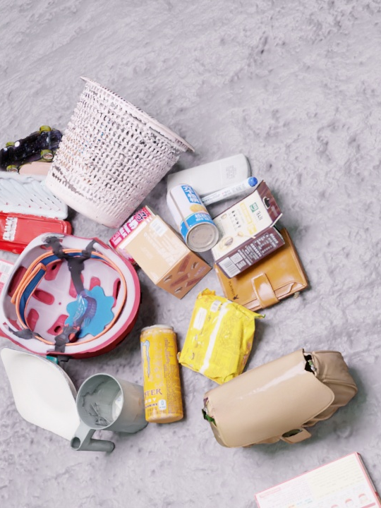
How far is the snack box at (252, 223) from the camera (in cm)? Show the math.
Edges: (211, 253), (279, 207)
Actual span ≈ 12.8 cm
Span in pixels = sqrt((279 - 211)^2 + (253 - 207)^2) = 82 px
Focal length ≈ 650 px
Depth = focal length * actual span / span in pixels = 650 * 12.8 / 82 = 101.5 cm
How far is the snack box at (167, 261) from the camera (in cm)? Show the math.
Edges: (136, 228), (194, 286)
Actual span ≈ 13.3 cm
Span in pixels = sqrt((194 - 136)^2 + (286 - 228)^2) = 82 px
Depth = focal length * actual span / span in pixels = 650 * 13.3 / 82 = 105.4 cm
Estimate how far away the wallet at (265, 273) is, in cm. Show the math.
Edges: (223, 291), (299, 257)
Actual span ≈ 13.0 cm
Span in pixels = sqrt((299 - 223)^2 + (291 - 257)^2) = 83 px
Depth = focal length * actual span / span in pixels = 650 * 13.0 / 83 = 101.8 cm
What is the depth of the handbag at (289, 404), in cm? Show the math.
Edges: (212, 433), (351, 376)
Actual span ≈ 20.3 cm
Span in pixels = sqrt((351 - 212)^2 + (433 - 376)^2) = 150 px
Depth = focal length * actual span / span in pixels = 650 * 20.3 / 150 = 88.0 cm
